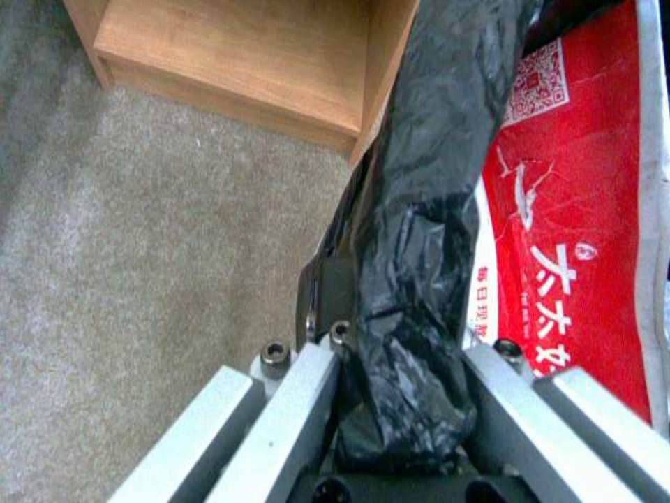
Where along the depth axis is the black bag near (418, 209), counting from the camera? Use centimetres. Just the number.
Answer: 7.4
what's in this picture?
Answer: A wrist camera view of gripper fingers and crumpled black plastic, with a red bag printed with white Chinese characters, a light wood shelf or cabinet and speckled grey-brown carpet around them.
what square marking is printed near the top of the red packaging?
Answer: a QR code
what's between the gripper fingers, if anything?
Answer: Crumpled, shiny black plastic is between the fingers.
